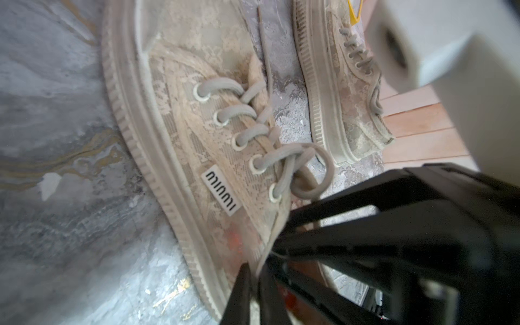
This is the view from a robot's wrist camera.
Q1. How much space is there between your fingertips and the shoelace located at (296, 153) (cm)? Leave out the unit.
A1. 6.1

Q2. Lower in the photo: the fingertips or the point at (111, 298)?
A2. the point at (111, 298)

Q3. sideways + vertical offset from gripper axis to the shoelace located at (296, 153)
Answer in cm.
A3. right: 2.2, then up: 4.9

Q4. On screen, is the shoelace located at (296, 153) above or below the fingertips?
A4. above

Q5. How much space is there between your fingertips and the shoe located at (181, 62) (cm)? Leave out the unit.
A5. 10.8

